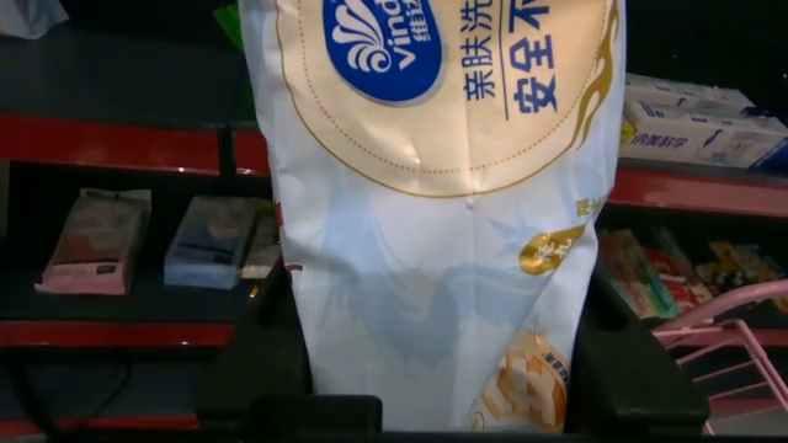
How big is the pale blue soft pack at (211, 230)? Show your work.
True size ≈ 17.0 cm
Endpoints: (196, 286), (221, 197)
Size in pixels = √((221 - 196)² + (286 - 197)²) = 92 px
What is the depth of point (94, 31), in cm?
43.0
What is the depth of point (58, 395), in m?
0.888
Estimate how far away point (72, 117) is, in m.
0.346
